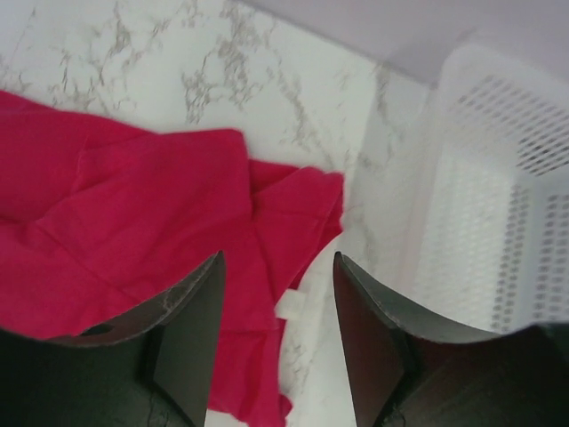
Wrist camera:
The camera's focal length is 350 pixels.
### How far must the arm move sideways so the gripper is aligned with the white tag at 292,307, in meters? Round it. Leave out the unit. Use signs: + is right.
0.01

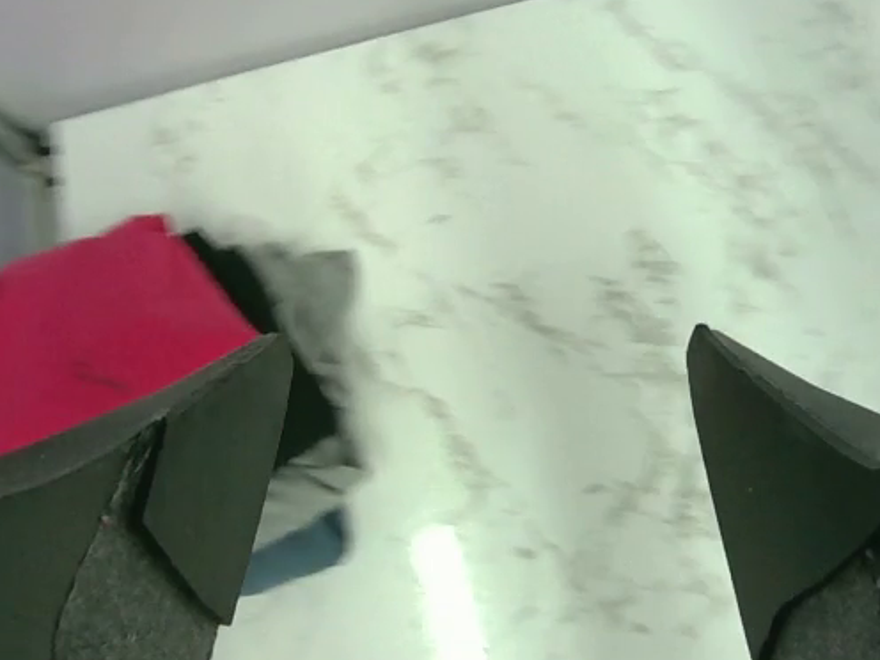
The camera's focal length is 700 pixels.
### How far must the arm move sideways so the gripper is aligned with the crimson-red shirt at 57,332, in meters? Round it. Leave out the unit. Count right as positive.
-0.24

